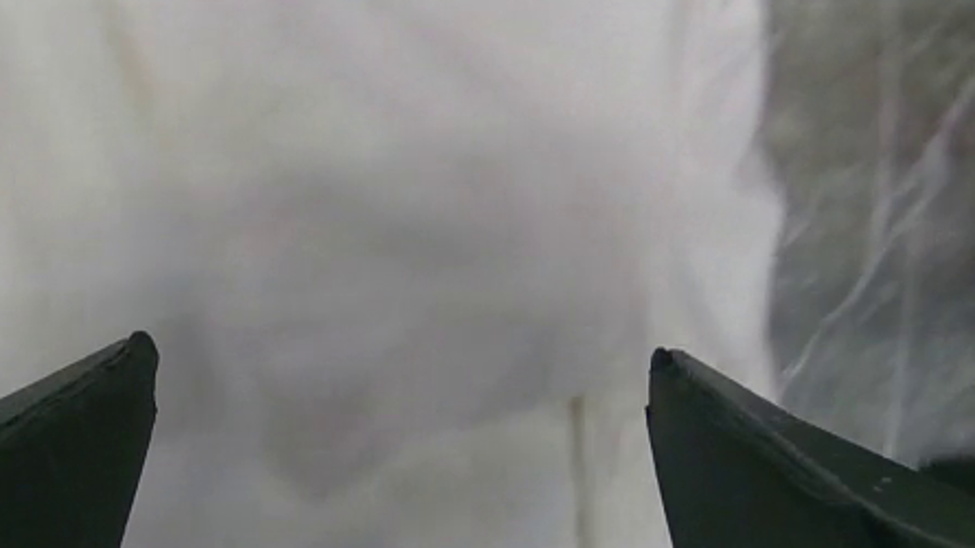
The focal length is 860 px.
- required lateral move for the fabric located at [316, 58]: Left.
- forward TCP travel left to the fabric located at [316, 58]: 10 cm.
